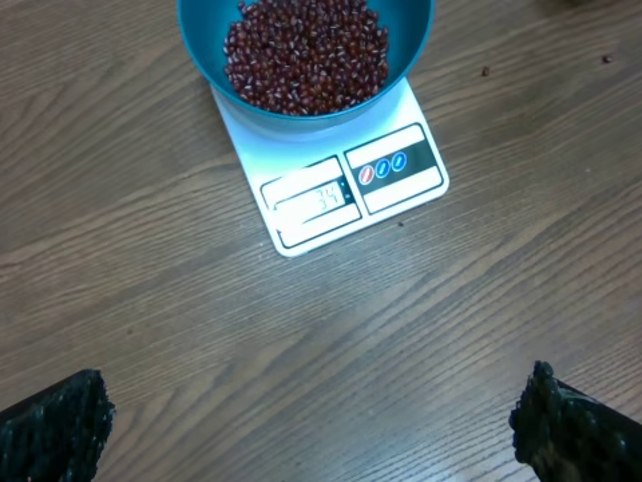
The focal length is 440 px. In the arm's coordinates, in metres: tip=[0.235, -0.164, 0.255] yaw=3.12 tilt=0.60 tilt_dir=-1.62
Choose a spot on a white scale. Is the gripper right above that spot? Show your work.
White scale: at (340, 176)
Going straight down, the gripper lands at: (316, 330)
Gap right in the image ≈ 0.019 m
Gap up in the image ≈ 0.123 m
Image right, in the arm's axes = (cos(yaw), sin(yaw)) = (cos(3.12), sin(3.12)) = (-1.000, 0.022)
Image up, in the arm's axes = (-sin(yaw), cos(yaw)) = (-0.022, -1.000)
Move = gap right × image right + gap up × image up = 0.019 × (-1.000, 0.022) + 0.123 × (-0.022, -1.000) = (-0.022, -0.123) m
Target = tip + move = (0.235, -0.164) + (-0.022, -0.123) = (0.213, -0.287) m
Distance to move = √((-0.022)² + (-0.123)²) = 0.125 m
Lined up (within 0.02 m)? 0.125 ≥ 0.02, so no
